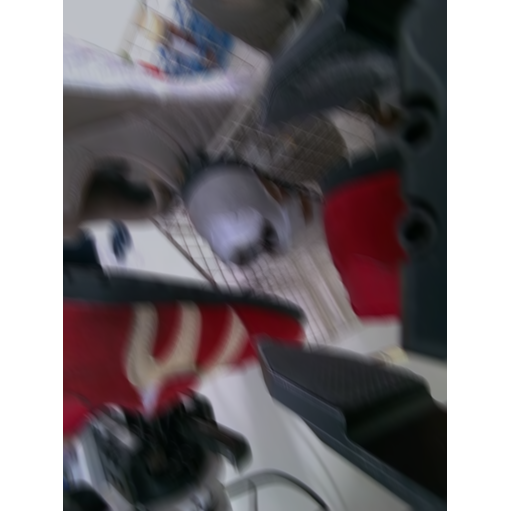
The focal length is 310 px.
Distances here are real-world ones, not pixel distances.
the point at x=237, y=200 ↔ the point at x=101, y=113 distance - 9 cm
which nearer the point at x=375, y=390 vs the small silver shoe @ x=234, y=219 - The point at x=375, y=390
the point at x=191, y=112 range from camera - 20 cm
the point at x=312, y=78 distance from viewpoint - 7 cm
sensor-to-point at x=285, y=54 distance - 7 cm
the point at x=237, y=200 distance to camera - 19 cm
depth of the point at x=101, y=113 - 17 cm
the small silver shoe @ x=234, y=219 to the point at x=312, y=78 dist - 12 cm
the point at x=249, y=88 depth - 23 cm
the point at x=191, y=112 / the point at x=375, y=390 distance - 19 cm
